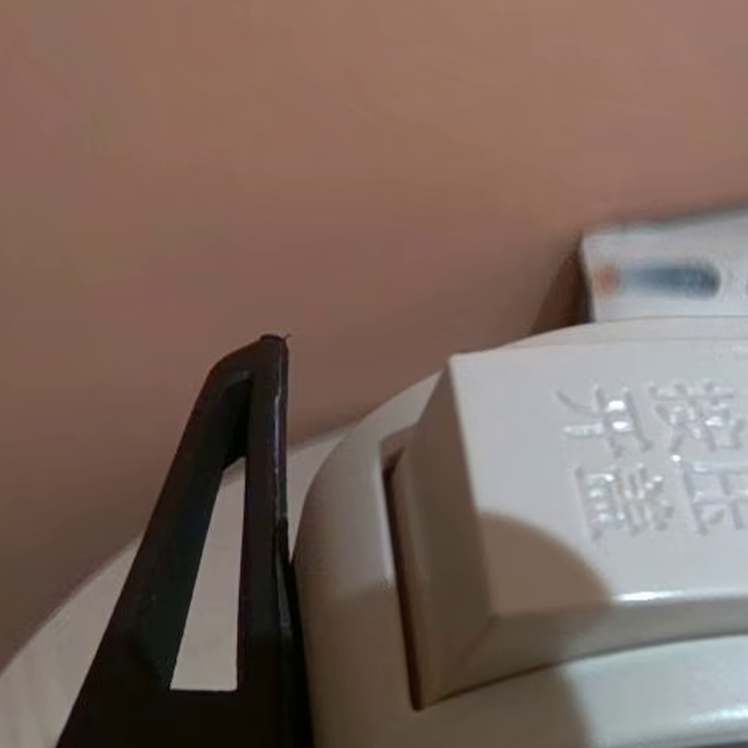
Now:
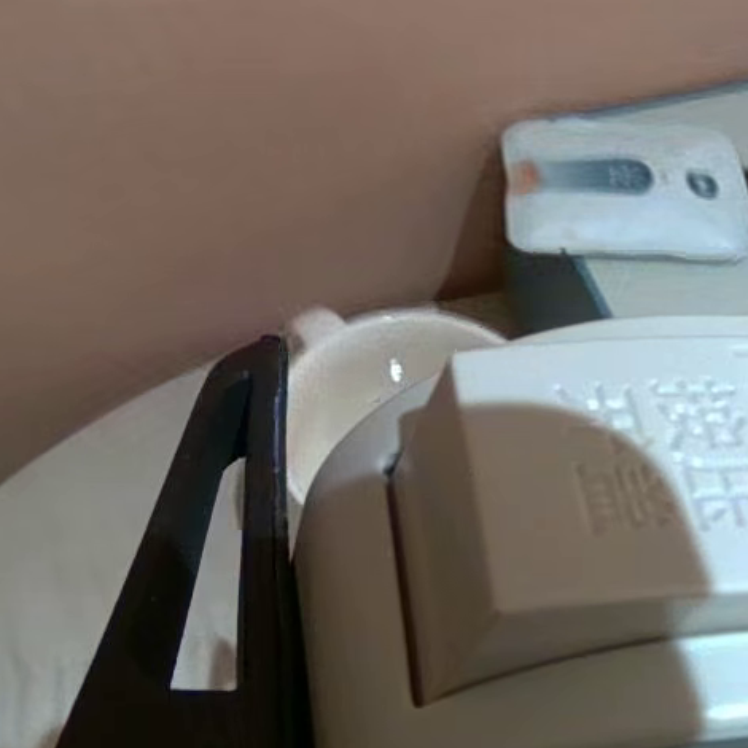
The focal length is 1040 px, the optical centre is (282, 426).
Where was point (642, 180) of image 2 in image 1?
[710, 284]
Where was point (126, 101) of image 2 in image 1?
[261, 210]
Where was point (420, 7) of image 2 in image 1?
[519, 132]
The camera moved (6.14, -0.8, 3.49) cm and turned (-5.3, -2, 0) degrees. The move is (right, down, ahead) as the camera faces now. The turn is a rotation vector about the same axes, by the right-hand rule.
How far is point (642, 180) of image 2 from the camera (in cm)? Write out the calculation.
Same point in image 1: (710, 284)
Lens distortion: small
Corrected for the turn = (710, 284) rotated by (5.3, 2, 0) degrees = (761, 181)
Disparity in x = 761 - 642 = 119 px
Pixels from centre = 761 - 282 = 479 px
Depth = (focal length * move right - pixels from centre * move ahead) / disparity = (1040 * 6.14 - 479 * 3.49) / 119 = (6385.6 - 1671.71) / 119 = 4713.89 / 119 = 39.6 cm
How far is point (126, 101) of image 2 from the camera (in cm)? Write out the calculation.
Same point in image 1: (261, 210)
Lens distortion: small
Corrected for the turn = (261, 210) rotated by (5.3, 2, 0) degrees = (297, 107)
Disparity in x = 297 - 126 = 171 px
Pixels from centre = 297 - 282 = 15 px
Depth = (focal length * move right - pixels from centre * move ahead) / disparity = (1040 * 6.14 - 15 * 3.49) / 171 = (6385.6 - 52.35) / 171 = 6333.25 / 171 = 37.0 cm
